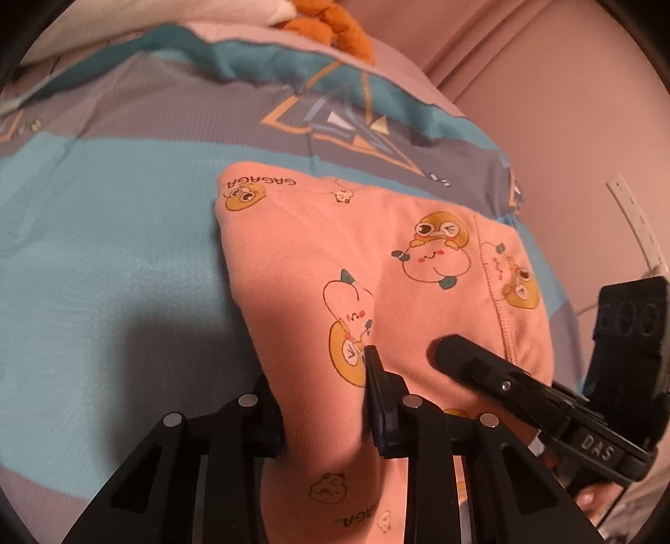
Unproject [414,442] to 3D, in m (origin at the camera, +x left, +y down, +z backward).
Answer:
(-0.023, 0.044, -0.061)

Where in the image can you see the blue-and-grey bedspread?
(104, 234)

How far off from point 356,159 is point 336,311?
0.227m

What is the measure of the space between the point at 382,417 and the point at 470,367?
52mm

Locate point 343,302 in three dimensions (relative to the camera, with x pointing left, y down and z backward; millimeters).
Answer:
(-3, 6, -98)

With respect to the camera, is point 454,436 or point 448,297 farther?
point 448,297

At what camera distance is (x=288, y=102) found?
24.8 cm

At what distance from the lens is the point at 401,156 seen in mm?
330

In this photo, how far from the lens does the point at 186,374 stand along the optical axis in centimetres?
9.8

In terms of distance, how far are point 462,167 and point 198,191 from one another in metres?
0.444

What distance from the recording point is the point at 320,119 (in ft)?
0.886

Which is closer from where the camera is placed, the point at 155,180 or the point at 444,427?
the point at 444,427

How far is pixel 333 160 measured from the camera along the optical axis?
0.775 ft

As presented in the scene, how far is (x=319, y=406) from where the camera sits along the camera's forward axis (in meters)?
0.075

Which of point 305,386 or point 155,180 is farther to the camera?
point 155,180

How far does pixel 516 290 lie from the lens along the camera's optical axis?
4.22 inches

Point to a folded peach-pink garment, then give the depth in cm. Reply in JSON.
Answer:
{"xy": [335, 260], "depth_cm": 10.5}

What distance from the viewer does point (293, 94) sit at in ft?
0.858

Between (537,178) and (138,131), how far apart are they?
1259mm
